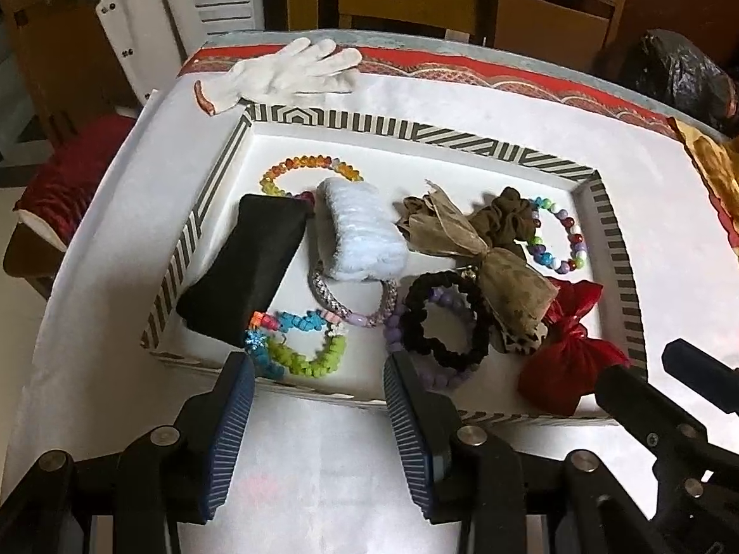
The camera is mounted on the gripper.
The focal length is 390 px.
How wide must the gripper open to fit around the black pouch? (in millimeters) No need to be exact.
46

I want the one farther from the camera, the black pouch or the white glove.
white glove

